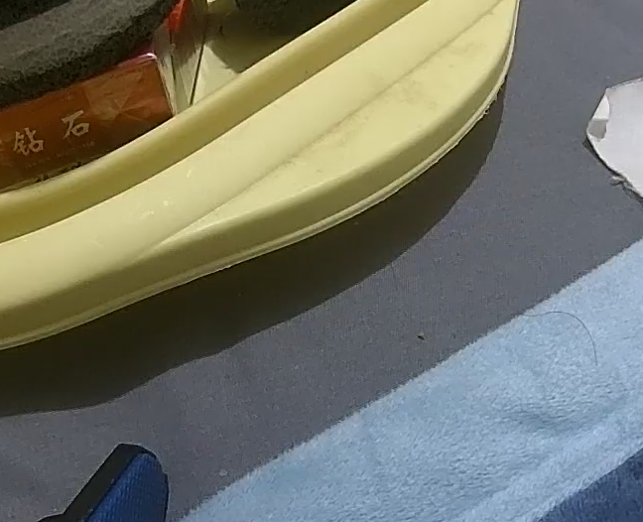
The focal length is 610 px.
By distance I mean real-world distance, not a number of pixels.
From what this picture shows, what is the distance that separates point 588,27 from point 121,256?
16.8 cm

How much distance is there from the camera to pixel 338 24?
13.2cm

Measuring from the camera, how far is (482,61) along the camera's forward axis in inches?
5.10

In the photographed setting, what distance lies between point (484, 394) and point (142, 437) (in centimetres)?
6.6

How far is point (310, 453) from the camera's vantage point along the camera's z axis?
0.107 meters

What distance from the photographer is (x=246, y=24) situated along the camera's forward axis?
186mm

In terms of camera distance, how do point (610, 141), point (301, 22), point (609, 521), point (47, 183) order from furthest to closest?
point (301, 22), point (610, 141), point (47, 183), point (609, 521)

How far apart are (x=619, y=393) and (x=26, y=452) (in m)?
0.119

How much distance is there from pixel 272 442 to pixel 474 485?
3.8 cm

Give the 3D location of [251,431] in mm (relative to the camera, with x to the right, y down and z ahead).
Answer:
(-14, 32, 114)

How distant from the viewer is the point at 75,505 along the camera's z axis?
88mm

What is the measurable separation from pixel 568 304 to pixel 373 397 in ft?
0.145

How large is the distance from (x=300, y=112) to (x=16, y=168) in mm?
66

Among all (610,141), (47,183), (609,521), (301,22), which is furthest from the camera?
(301,22)

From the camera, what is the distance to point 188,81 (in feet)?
0.495

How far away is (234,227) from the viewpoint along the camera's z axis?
0.107 m

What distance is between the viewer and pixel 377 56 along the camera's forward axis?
5.00 inches

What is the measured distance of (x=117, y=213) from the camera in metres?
0.105

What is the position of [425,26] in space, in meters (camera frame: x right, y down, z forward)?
(0.022, -0.053, 0.130)

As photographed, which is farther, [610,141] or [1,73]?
[610,141]

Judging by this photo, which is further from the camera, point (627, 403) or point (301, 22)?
point (301, 22)

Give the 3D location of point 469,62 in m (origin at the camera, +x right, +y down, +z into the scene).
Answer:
(0.032, -0.044, 0.129)

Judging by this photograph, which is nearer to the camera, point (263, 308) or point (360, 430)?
point (360, 430)
